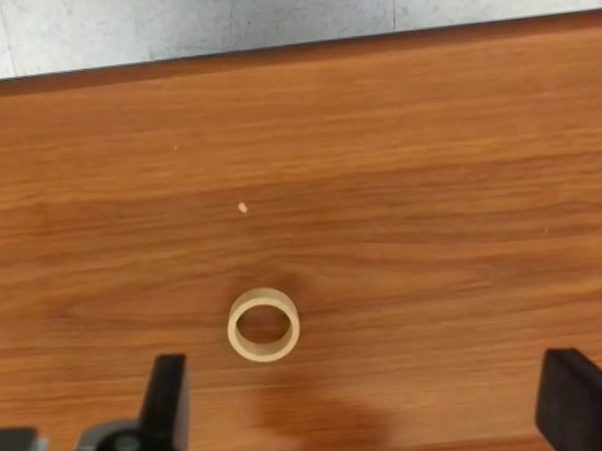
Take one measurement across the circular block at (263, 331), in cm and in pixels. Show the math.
True span ≈ 4.4 cm
Endpoints: (263, 287), (263, 362)
Span in the image = 362 - 287 = 75 px
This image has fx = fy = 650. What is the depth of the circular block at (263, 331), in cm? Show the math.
Depth = focal length × true span / span in the image = 650 × 4.4 / 75 = 38.1 cm
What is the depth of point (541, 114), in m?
0.333
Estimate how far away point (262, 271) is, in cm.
36.9
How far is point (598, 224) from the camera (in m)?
0.355
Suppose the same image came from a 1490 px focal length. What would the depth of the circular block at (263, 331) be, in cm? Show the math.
Depth = focal length × true span / span in the image = 1490 × 4.4 / 75 = 87.4 cm
